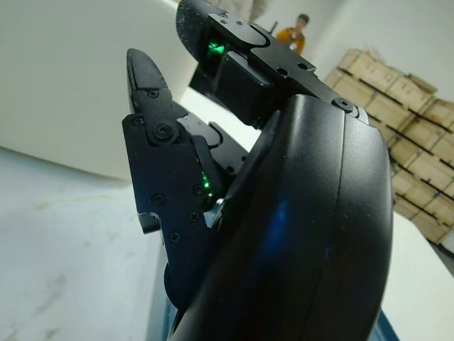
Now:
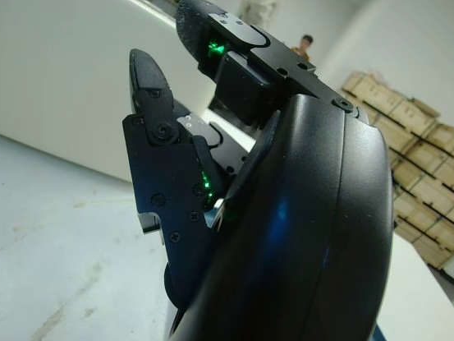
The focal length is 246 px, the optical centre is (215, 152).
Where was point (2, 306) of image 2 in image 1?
out of view
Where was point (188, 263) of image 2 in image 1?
on the gripper
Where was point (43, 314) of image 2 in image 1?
out of view
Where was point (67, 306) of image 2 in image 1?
out of view
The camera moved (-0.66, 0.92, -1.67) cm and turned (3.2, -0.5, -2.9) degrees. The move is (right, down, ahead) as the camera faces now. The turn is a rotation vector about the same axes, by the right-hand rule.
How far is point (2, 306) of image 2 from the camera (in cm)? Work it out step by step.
Match in image 1: out of view, so can't triangulate
Estimated depth ≈ 12.0 cm
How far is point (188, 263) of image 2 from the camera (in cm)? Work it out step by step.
Match in image 1: it moves with the camera, so can't triangulate
Estimated depth ≈ 6.6 cm
